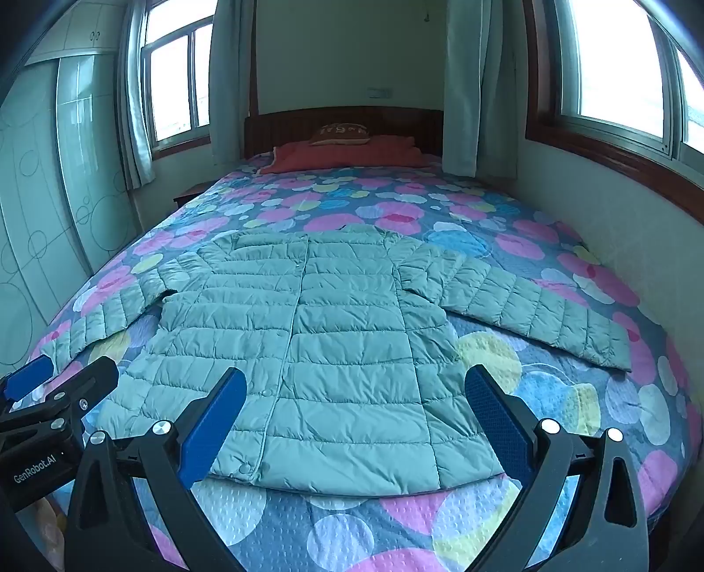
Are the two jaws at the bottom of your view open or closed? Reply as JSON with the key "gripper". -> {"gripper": "open"}
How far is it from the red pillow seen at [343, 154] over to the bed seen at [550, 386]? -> About 147.7 centimetres
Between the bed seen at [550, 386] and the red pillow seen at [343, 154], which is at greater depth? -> The red pillow
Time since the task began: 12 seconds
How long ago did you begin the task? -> I began the task 12 seconds ago.
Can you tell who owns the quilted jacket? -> No, the photo can't show that.
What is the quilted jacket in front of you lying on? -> The jacket is lying on the bed, on top of a cover patterned with colourful circles.
